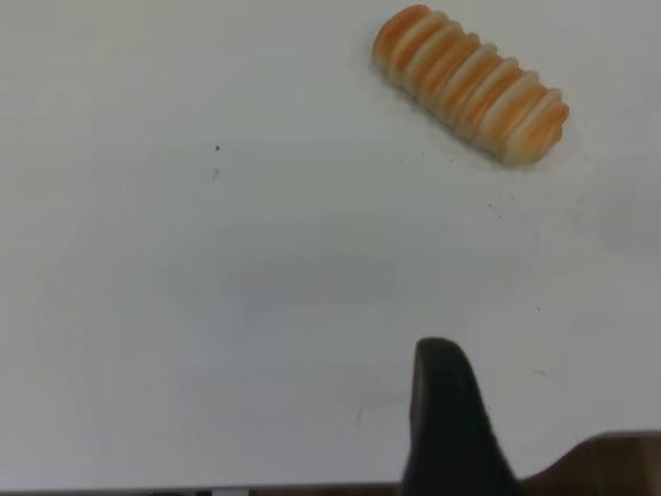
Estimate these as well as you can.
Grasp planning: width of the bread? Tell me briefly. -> 5.9 centimeters or so.
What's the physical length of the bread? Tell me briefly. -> Best guess, 13.8 centimeters.
